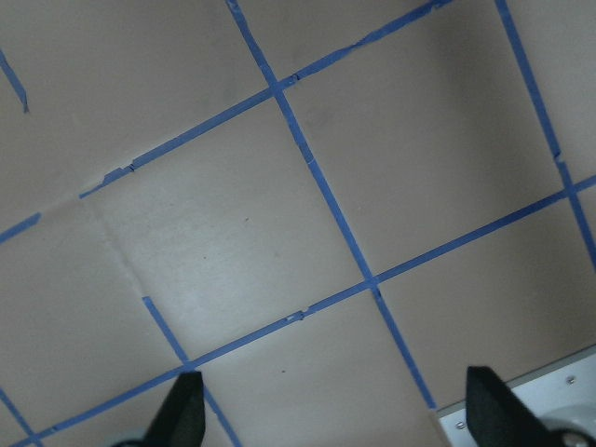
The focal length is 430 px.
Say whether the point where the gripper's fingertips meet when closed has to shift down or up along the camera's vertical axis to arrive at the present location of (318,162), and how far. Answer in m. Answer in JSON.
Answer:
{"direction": "up", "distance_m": 0.123}

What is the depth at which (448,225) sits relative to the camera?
0.478 m

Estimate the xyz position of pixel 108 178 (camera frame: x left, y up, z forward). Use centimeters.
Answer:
(21.5, 4.7, 47.4)

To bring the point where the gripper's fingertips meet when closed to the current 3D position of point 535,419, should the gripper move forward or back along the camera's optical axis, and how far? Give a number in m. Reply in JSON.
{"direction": "back", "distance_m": 0.047}

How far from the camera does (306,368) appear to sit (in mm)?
524

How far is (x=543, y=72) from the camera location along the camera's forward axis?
1.437ft

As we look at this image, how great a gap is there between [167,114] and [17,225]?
0.220 metres

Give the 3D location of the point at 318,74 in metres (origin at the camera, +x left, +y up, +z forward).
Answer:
(-0.015, 0.150, 0.444)

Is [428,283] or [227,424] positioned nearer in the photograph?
[428,283]

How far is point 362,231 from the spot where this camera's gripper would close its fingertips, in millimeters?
330

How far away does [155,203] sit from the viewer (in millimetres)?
480

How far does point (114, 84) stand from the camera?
0.451 meters

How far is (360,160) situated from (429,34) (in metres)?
0.142

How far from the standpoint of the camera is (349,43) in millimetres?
436

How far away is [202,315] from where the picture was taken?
51.0 centimetres

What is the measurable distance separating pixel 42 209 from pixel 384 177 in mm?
384

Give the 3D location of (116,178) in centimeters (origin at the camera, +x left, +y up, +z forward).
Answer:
(20.5, 4.7, 47.4)

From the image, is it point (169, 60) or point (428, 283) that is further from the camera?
point (428, 283)

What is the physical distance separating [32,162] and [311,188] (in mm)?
309

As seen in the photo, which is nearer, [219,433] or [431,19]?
[431,19]

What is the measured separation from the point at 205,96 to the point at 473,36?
0.918 ft

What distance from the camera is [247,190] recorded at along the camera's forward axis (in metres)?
0.474

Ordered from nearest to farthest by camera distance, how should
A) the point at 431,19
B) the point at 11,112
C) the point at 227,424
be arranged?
the point at 431,19, the point at 11,112, the point at 227,424

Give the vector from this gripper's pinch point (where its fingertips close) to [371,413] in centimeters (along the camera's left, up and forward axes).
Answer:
(-7.4, -18.0, 37.7)

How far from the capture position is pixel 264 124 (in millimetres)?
457

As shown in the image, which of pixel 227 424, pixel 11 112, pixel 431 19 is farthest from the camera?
pixel 227 424

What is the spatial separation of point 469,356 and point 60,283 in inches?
19.37
